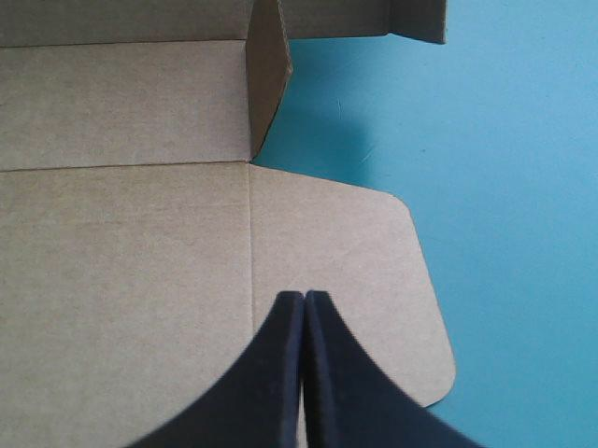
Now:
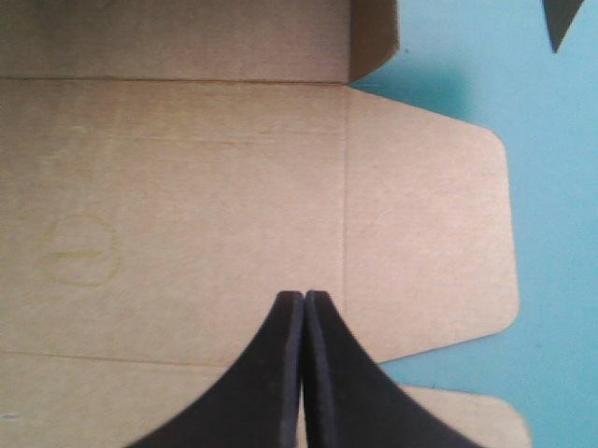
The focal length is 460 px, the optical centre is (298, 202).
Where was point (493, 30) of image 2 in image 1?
[507, 145]
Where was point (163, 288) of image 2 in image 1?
[105, 345]
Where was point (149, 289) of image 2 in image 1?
[87, 343]
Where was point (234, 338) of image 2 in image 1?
hidden
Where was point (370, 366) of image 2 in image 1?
on the gripper
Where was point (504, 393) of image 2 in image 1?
out of view
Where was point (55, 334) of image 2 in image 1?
out of view
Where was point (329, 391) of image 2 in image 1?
on the gripper
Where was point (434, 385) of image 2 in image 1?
out of view
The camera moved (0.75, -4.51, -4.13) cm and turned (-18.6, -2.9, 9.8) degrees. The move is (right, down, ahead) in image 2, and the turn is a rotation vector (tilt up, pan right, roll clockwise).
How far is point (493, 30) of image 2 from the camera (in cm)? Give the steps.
Same point in image 1: (507, 145)
Lens distortion: small
Without the rotation = (507, 145) rotated by (18.6, 2.9, -9.8) degrees = (534, -66)
Shift in y = -66 - 30 = -96 px
Pixels from centre = -66 - 202 = -268 px
Depth = (focal length · move down - pixels from centre · move ahead) / shift = (460 · (-4.51) - (-268) · (-4.13)) / (-96) = (-2074.6 - 1106.84) / (-96) = -3181.44 / (-96) = 33.1 cm
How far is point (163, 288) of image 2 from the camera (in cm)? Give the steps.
Same point in image 1: (105, 345)
Lens distortion: small
Without the rotation = (105, 345) rotated by (18.6, 2.9, -9.8) degrees = (154, 217)
Shift in y = 217 - 288 = -71 px
Pixels from centre = 217 - 202 = 15 px
Depth = (focal length · move down - pixels from centre · move ahead) / shift = (460 · (-4.51) - 15 · (-4.13)) / (-71) = (-2074.6 - (-61.95)) / (-71) = -2012.65 / (-71) = 28.3 cm
